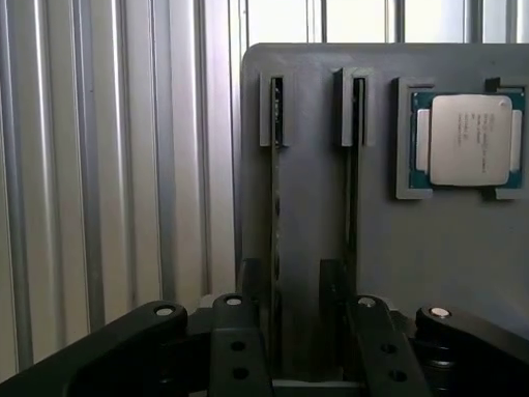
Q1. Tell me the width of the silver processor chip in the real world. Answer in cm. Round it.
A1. roughly 4 cm

